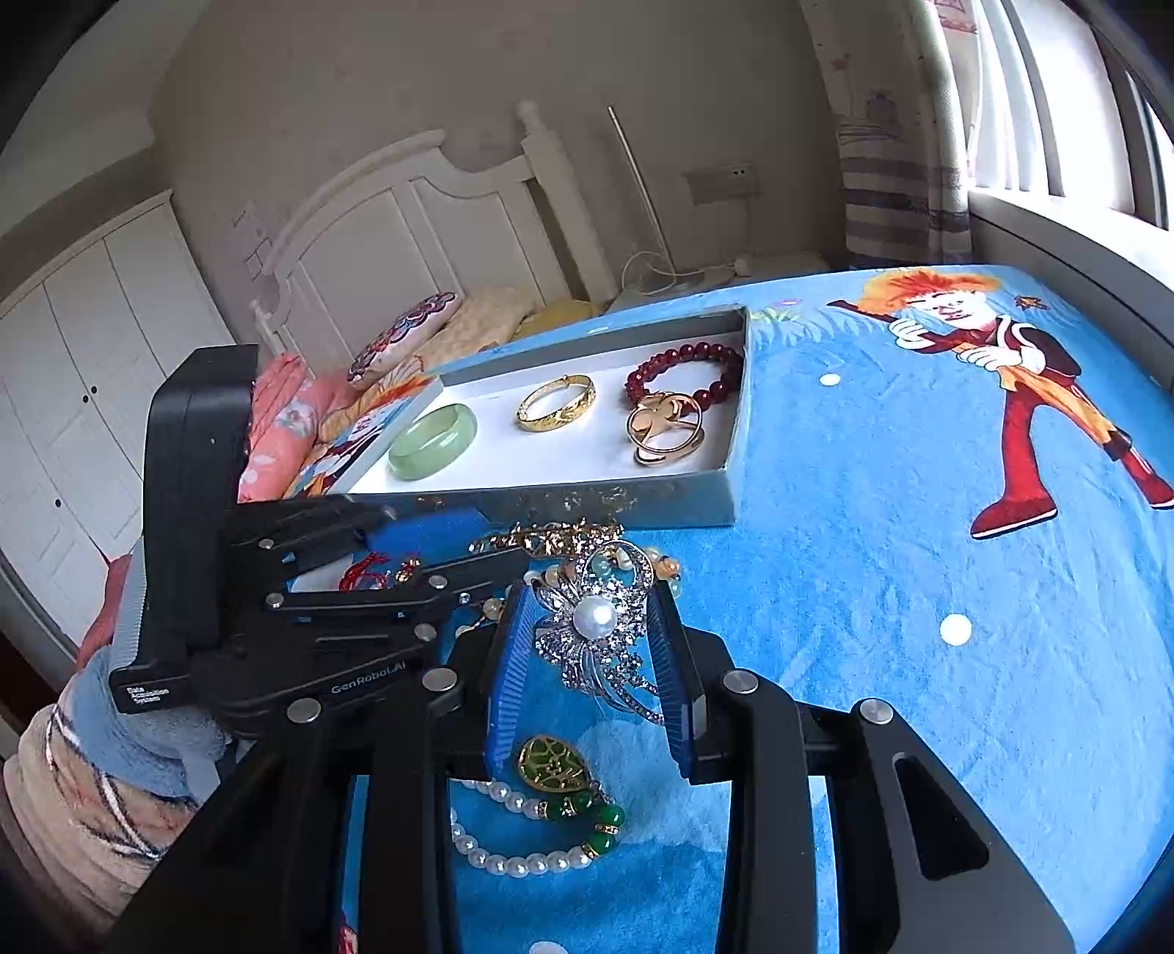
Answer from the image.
Give me the signed offset of the central pearl from the camera along each of the axes x right, y down, z forward, in centimetres.

(0.1, 3.4, 11.2)

